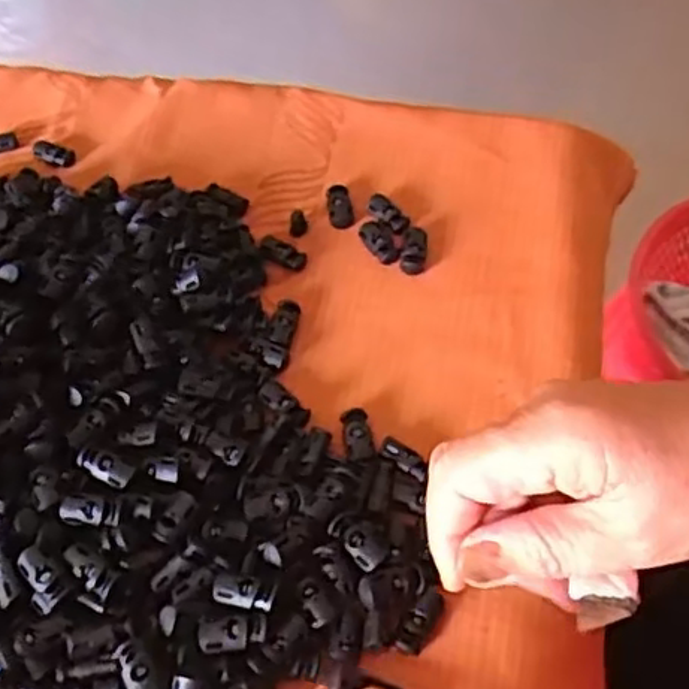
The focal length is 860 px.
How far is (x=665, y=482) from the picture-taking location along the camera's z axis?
0.928 ft

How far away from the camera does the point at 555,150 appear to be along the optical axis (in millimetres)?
527

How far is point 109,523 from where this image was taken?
37.0 cm

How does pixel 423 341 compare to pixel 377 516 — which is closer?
pixel 377 516

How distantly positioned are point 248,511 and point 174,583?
0.044 meters

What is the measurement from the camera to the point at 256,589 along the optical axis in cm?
35.4

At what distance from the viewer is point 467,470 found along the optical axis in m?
0.301

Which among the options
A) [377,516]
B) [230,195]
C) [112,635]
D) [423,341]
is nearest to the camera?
[112,635]

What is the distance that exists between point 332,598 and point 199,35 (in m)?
1.646

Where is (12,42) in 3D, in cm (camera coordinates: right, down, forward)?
(-67.6, -61.5, 167.0)

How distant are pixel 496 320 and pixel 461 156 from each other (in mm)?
121

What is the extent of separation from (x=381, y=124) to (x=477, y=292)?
0.142m

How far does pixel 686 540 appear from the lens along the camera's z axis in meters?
0.285

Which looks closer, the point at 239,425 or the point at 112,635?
the point at 112,635

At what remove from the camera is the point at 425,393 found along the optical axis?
43.4 cm

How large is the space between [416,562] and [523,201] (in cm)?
23.2

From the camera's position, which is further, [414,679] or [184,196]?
[184,196]

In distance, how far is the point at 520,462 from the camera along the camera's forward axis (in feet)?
0.962

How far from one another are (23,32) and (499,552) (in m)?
1.644

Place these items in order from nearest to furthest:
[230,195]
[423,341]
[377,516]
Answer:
1. [377,516]
2. [423,341]
3. [230,195]

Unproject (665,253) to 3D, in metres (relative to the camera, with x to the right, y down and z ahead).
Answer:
(0.297, -0.086, 0.811)

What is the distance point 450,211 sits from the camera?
1.633 feet

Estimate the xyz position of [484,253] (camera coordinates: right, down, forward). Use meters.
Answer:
(0.078, -0.052, 0.483)
